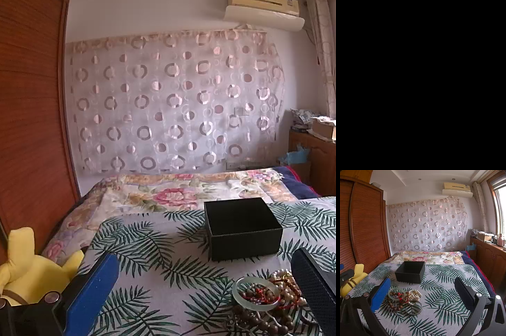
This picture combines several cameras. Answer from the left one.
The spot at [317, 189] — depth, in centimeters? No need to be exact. 166 cm
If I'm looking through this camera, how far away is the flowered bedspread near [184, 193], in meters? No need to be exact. 1.33 m
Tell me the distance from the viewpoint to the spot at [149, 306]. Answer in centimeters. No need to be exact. 27 cm
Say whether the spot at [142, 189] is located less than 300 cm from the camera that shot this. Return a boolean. True
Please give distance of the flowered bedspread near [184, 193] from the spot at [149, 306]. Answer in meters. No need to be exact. 1.07 m
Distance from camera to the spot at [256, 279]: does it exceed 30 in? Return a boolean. False
